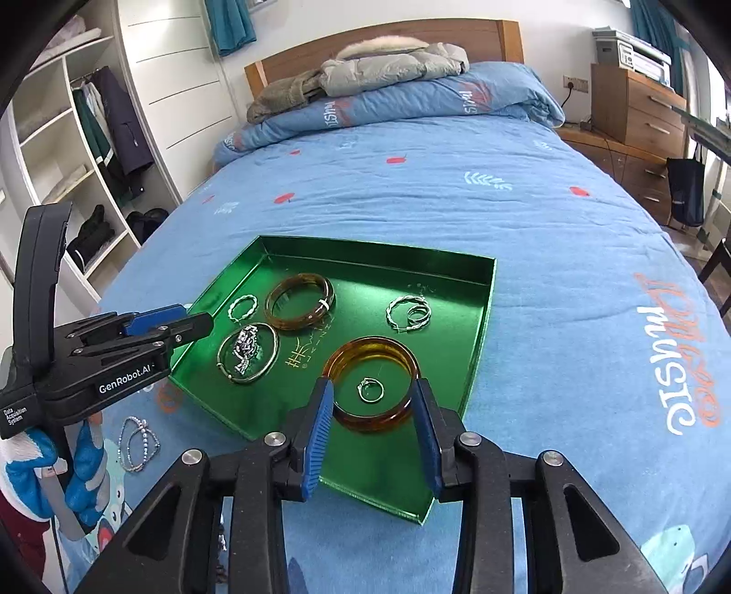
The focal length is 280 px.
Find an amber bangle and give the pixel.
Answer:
(373, 345)

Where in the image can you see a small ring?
[371, 390]

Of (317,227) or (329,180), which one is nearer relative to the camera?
(317,227)

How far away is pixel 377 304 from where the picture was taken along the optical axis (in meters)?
0.268

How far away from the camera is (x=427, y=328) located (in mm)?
240

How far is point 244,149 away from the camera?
104.6 centimetres

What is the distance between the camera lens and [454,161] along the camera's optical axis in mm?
510

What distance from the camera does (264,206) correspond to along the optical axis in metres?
0.511

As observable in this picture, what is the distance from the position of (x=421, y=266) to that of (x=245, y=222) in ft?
1.226

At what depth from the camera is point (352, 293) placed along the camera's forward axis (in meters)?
0.286

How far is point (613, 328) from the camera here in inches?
7.61

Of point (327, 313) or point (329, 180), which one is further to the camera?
point (329, 180)

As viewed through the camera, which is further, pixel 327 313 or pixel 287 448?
pixel 327 313

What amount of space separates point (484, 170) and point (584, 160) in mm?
375

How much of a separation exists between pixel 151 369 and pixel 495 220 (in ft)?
1.298

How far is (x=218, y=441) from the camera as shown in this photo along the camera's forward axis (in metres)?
0.198

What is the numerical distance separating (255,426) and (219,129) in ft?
6.151

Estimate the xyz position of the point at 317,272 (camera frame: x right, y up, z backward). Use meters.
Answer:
(-0.063, 0.046, -0.320)

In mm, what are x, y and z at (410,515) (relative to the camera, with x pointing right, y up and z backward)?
(20, -108, -120)
